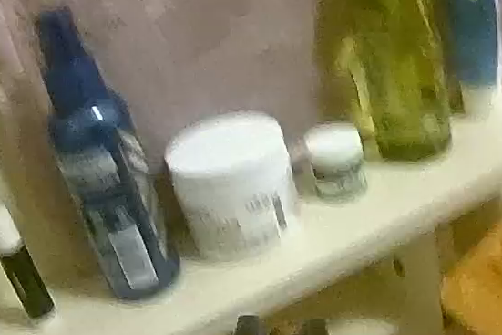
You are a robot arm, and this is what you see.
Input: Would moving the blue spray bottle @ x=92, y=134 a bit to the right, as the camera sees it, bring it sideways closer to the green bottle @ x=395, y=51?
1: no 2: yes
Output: 2
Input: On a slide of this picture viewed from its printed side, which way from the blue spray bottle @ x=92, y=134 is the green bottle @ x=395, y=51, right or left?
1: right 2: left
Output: 1
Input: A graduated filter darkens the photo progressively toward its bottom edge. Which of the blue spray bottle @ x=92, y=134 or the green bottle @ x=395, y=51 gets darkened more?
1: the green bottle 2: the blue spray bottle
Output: 2
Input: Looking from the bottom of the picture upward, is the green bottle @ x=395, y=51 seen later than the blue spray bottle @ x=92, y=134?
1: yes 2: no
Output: 1
